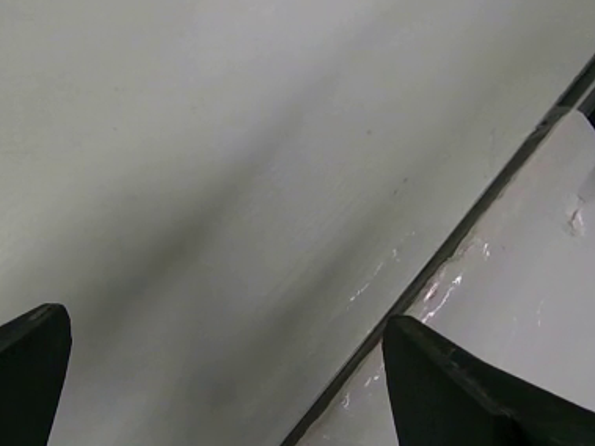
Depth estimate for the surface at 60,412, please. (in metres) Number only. 0.211
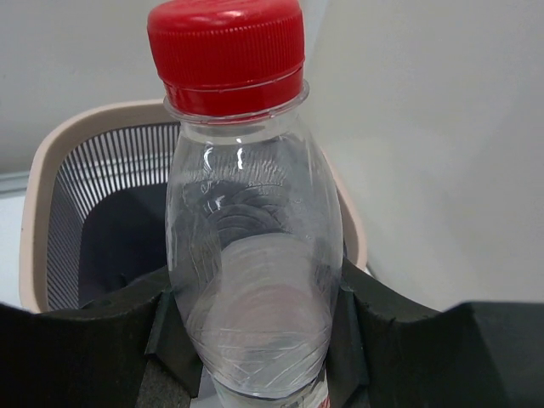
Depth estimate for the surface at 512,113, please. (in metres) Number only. 0.368
